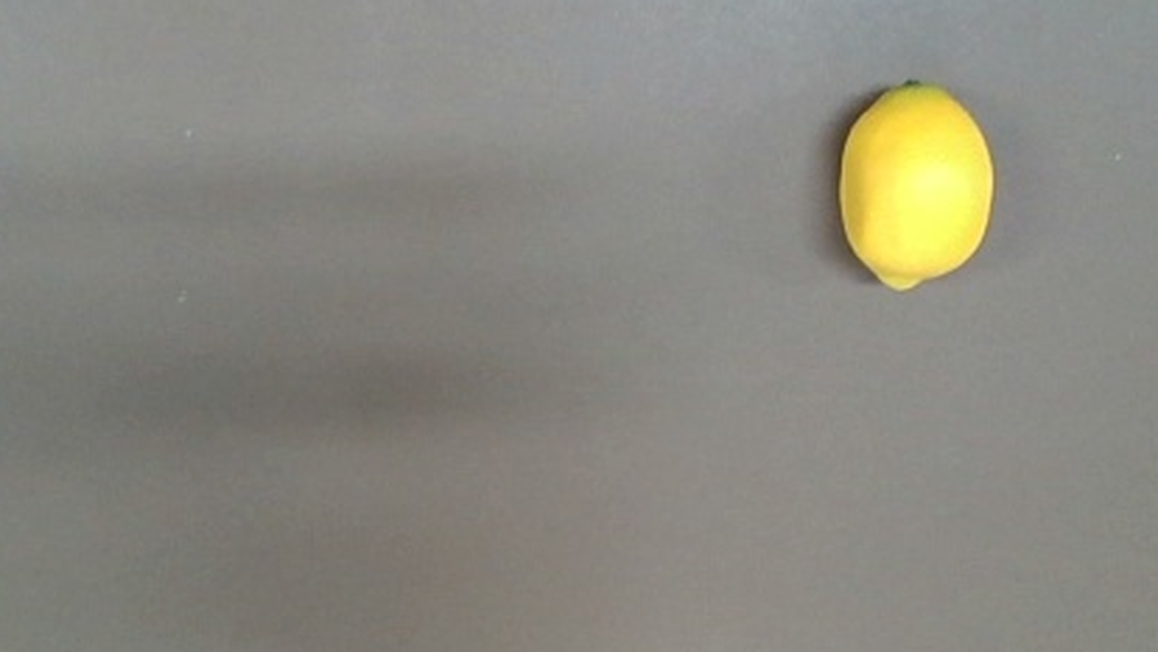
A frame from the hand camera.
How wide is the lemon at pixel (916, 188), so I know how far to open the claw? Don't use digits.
Six centimetres
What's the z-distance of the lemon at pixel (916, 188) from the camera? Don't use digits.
Forty-six centimetres
